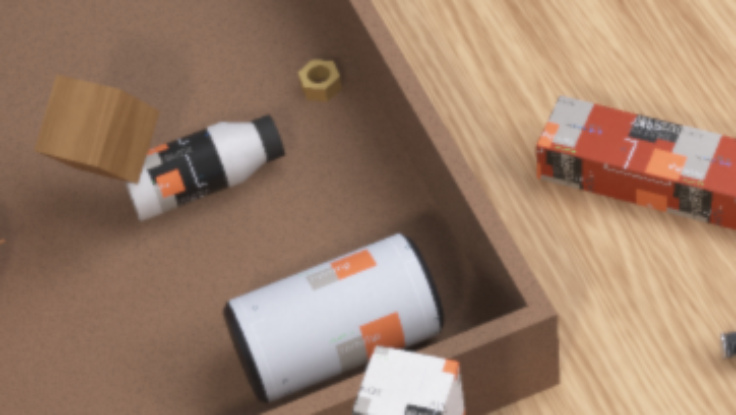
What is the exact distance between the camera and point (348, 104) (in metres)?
1.225

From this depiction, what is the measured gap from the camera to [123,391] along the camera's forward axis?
1.099m

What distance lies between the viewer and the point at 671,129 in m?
1.140

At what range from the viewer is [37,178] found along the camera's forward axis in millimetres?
1215

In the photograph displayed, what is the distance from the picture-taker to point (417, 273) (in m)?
1.053

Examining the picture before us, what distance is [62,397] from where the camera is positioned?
1101 mm

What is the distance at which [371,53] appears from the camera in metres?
1.185

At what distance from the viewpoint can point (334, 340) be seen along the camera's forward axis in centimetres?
104.4
